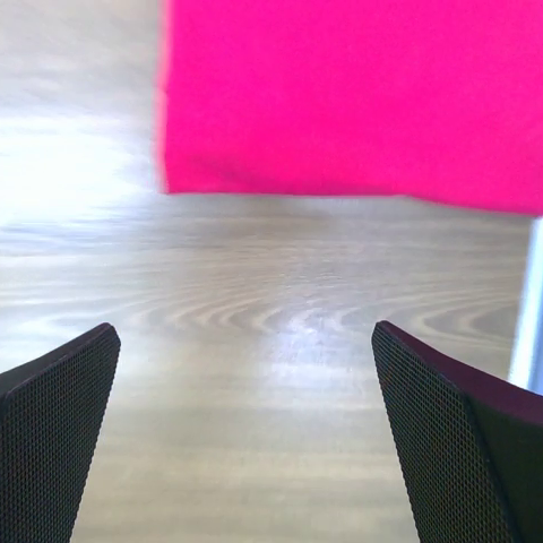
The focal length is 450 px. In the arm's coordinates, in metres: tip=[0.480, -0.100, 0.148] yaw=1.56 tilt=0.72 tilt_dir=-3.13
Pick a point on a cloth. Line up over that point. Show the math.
Cloth: pixel (458, 102)
Where the gripper would land: (254, 275)
Error right in the image: about 0.113 m
Error up in the image: about 0.095 m
Image right, in the arm's axes = (cos(yaw), sin(yaw)) = (cos(1.56), sin(1.56)) = (0.011, 1.000)
Image up, in the arm's axes = (-sin(yaw), cos(yaw)) = (-1.000, 0.011)
Move = error right * image right + error up * image up = 0.113 * (0.011, 1.000) + 0.095 * (-1.000, 0.011) = (-0.094, 0.114) m
New position = tip + move = (0.480, -0.100) + (-0.094, 0.114) = (0.386, 0.014) m
Distance to move = sqrt((-0.094)^2 + 0.114^2) = 0.148 m
Lined up before the move (within 0.02 m)? 0.148 >= 0.02, so no
